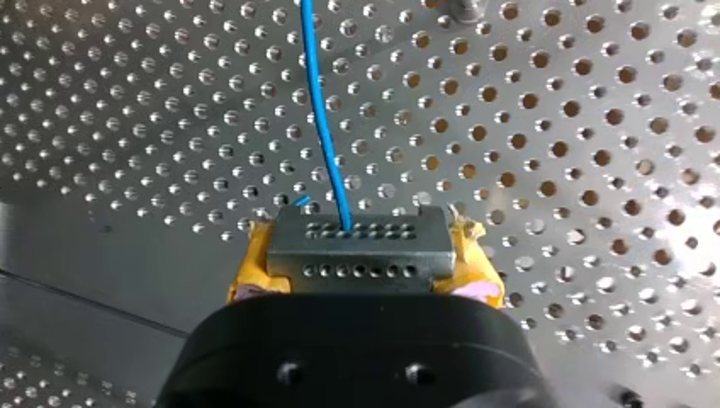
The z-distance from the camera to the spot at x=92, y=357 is 350 mm.
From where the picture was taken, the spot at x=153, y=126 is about 317 mm away.
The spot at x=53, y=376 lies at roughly 361 mm from the camera.
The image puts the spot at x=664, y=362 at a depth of 255 mm.
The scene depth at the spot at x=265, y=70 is 293 mm.
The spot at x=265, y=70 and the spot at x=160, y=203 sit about 107 mm from each other.
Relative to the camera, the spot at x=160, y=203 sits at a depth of 321 mm.
